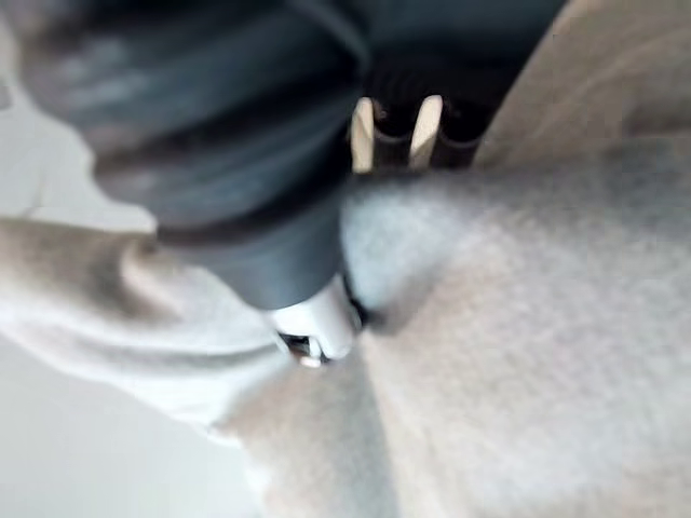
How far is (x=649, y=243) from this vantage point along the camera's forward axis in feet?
0.193

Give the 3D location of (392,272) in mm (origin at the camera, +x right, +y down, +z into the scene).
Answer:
(14, 0, 82)

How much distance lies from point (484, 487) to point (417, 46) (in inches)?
3.92

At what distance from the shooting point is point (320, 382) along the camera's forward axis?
0.093 meters

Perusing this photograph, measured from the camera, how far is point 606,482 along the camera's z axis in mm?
61

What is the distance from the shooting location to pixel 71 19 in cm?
4.1

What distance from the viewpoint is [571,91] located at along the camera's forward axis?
0.229 ft

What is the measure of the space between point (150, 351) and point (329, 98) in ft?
0.268

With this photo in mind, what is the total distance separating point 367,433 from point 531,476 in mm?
39

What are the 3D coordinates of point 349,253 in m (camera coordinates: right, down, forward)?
(0.003, -0.005, 0.083)

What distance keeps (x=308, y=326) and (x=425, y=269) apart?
3.2 cm

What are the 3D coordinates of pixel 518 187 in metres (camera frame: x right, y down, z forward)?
(0.038, -0.017, 0.067)

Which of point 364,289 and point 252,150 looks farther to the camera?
point 364,289

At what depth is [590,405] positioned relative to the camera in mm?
63

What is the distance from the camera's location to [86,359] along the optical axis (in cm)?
9.1

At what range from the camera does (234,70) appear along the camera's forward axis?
0.048 metres

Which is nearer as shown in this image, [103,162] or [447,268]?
[103,162]

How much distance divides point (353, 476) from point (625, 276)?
0.079 m

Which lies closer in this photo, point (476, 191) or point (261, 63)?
point (261, 63)

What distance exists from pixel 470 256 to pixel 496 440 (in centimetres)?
4.2

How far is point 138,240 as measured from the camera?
0.279 ft
